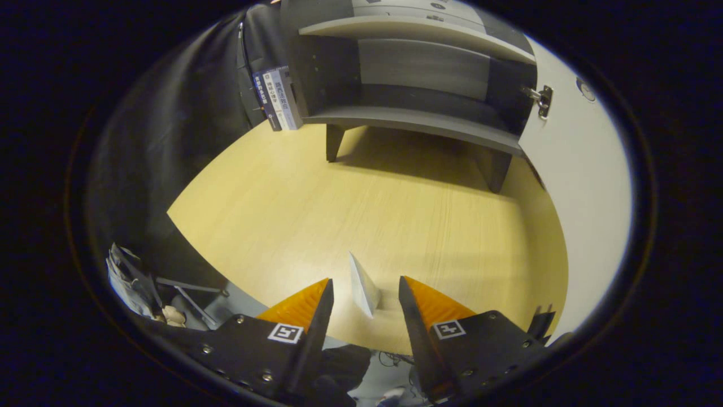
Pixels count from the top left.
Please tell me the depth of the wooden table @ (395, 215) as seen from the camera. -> 28.2 centimeters
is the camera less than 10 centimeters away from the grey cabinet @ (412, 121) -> No
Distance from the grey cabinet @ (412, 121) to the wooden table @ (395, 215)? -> 16.3 centimeters
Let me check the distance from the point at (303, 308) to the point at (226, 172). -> 51.4 centimeters
